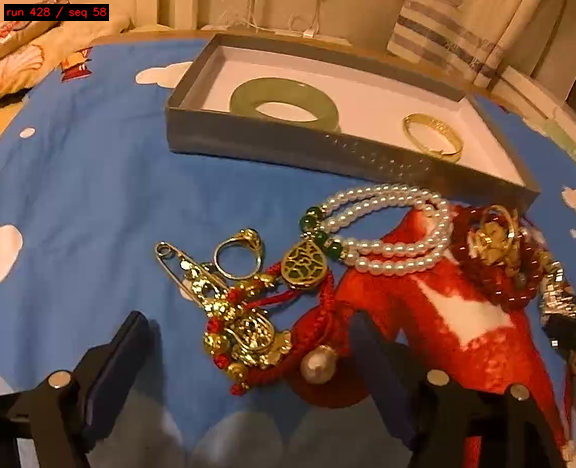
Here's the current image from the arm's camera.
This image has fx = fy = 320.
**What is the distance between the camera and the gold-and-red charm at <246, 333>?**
116 mm

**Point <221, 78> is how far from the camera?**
256 mm

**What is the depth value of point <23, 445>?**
67 mm

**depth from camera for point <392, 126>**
255 mm

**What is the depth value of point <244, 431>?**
98 mm

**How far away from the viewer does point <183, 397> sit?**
101 mm

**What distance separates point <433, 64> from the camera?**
728 mm

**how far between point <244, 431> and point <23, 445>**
90 mm

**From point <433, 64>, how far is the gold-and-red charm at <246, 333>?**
911 mm

